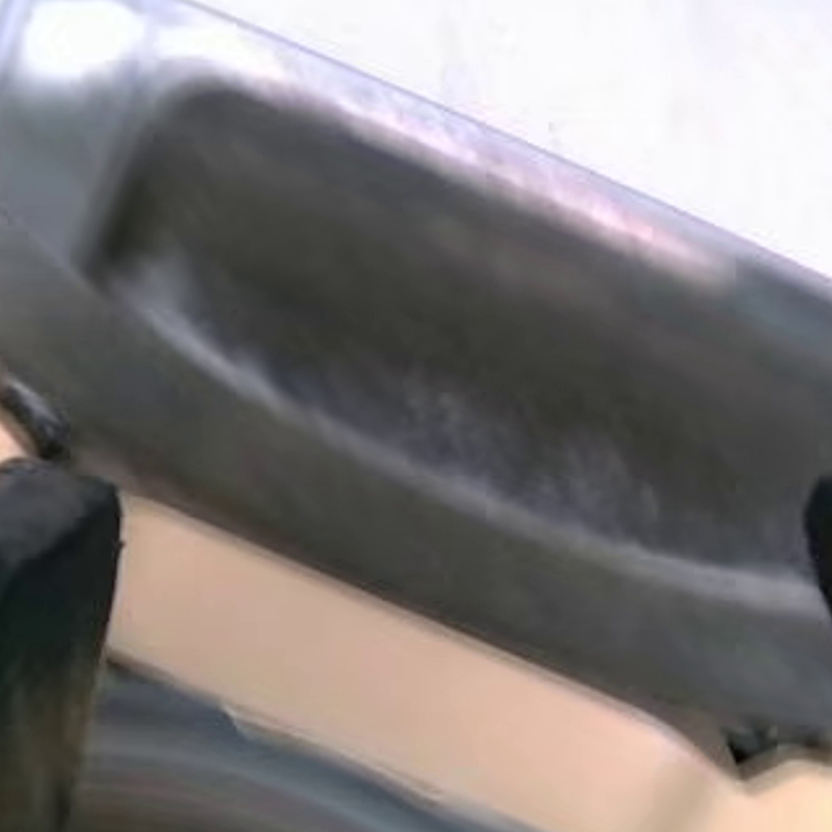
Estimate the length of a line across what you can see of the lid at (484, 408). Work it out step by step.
Actual size ≈ 17.1 cm
Edges: (398, 601), (591, 171)
Size in pixels = √((591 - 398)² + (601 - 171)²) = 471 px
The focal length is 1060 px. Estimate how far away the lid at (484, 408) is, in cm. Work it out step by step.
Depth = focal length × actual size / size in pixels = 1060 × 17.1 / 471 = 38.5 cm
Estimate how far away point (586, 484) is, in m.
0.386
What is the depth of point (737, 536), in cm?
38.5
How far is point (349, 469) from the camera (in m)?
0.385
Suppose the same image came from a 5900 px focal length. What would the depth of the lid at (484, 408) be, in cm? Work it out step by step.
Depth = focal length × actual size / size in pixels = 5900 × 17.1 / 471 = 214.2 cm
